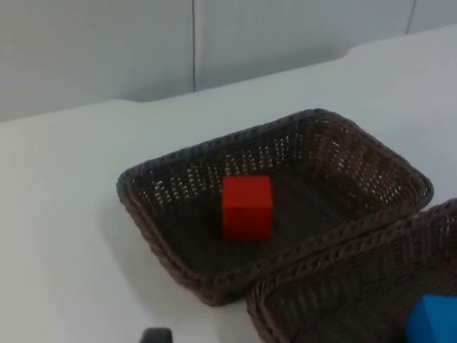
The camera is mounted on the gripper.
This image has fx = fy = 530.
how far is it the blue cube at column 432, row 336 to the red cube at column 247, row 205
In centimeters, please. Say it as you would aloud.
Twenty centimetres

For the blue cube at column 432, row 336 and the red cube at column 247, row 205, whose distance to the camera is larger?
The red cube

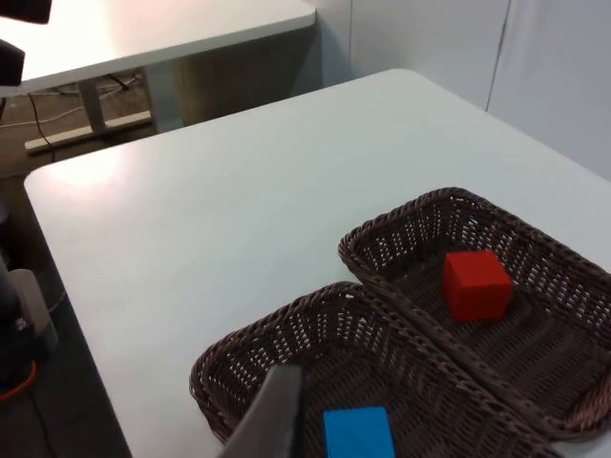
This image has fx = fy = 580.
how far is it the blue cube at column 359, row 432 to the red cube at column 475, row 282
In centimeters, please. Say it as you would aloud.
Twenty centimetres

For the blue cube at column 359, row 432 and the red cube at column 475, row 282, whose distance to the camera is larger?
The red cube

